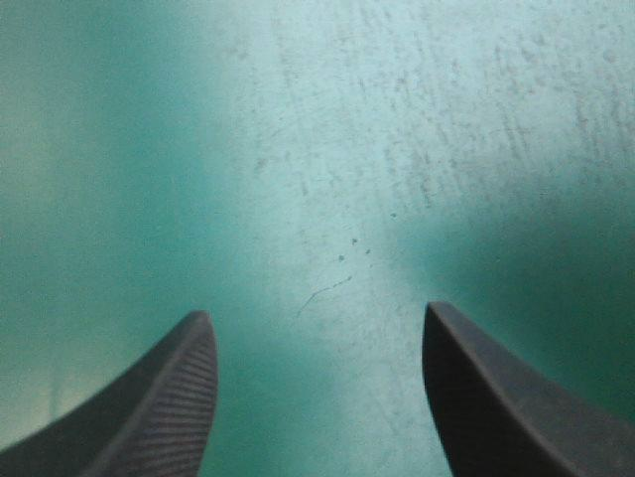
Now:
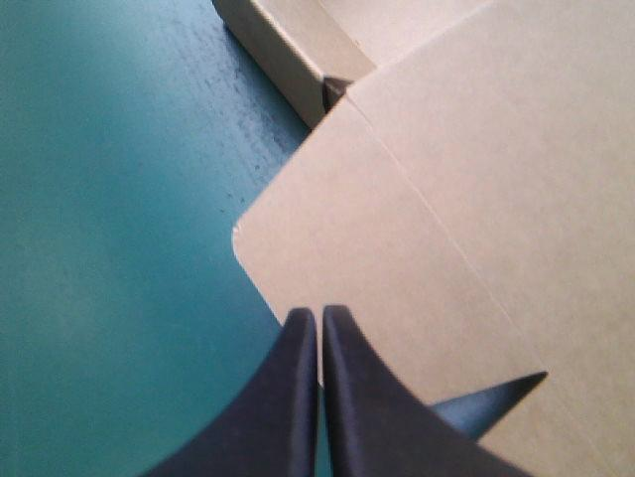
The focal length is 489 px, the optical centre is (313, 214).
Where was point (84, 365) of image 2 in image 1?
hidden
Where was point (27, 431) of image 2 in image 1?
hidden
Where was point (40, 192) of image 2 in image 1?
[144, 178]
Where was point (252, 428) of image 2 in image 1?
on the gripper
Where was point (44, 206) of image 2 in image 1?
[146, 197]
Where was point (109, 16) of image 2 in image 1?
out of view
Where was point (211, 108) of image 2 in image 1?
[357, 142]
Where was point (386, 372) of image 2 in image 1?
on the gripper
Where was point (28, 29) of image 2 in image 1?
out of view
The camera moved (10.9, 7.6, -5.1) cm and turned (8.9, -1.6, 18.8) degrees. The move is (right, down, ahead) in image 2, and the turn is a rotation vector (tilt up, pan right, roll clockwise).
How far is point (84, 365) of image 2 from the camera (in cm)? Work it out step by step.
Same point in image 1: hidden, so can't triangulate
Depth ≈ 30.9 cm
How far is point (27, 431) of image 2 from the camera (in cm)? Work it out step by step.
Same point in image 1: hidden, so can't triangulate
Depth ≈ 29.5 cm
